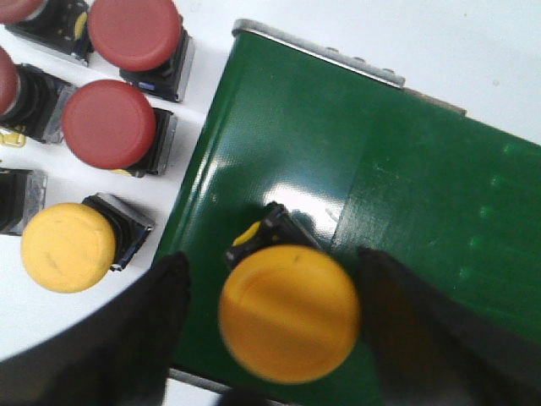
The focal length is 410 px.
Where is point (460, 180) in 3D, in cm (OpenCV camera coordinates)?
(8.7, -0.2, 19.2)

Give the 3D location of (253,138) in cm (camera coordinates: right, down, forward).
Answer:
(-0.8, -2.1, 18.6)

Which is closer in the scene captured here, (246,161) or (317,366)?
(317,366)

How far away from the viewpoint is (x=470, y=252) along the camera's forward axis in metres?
0.193

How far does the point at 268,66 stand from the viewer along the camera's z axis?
18.6 centimetres

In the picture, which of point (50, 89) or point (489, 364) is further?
point (50, 89)

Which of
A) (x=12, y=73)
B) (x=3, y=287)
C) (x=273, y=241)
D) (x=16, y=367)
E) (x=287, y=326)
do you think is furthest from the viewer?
(x=3, y=287)

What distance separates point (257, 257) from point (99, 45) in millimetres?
119

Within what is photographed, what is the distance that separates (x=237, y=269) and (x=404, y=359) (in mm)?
50

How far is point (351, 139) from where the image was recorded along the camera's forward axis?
18.9 cm

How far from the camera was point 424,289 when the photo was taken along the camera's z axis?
96 millimetres

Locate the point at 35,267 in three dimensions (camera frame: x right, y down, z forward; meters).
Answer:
(-0.099, 0.035, 0.175)

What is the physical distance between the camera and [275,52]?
0.609ft

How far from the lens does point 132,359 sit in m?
0.082

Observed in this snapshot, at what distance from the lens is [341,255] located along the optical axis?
0.189 m

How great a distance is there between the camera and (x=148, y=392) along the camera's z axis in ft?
0.298

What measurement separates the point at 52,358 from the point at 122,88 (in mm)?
131

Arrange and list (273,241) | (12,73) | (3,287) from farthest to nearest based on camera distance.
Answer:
(3,287) > (12,73) > (273,241)

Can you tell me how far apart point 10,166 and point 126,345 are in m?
0.212

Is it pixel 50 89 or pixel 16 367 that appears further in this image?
pixel 50 89

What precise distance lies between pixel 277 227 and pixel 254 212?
48 mm

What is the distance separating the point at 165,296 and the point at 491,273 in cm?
15.7

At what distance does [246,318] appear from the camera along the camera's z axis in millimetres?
118
